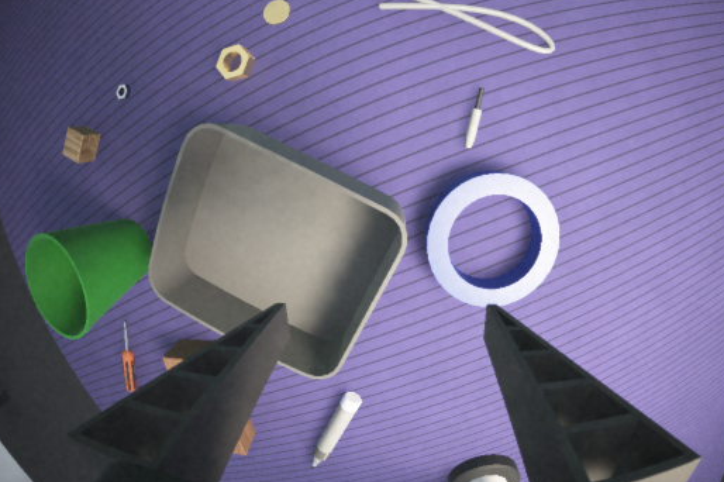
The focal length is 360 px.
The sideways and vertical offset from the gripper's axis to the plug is 2.4 in to the right and 3.7 in up.
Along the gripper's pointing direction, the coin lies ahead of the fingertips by 5.3 in.
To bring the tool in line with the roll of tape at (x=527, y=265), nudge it right.
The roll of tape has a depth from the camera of 11.2 in.
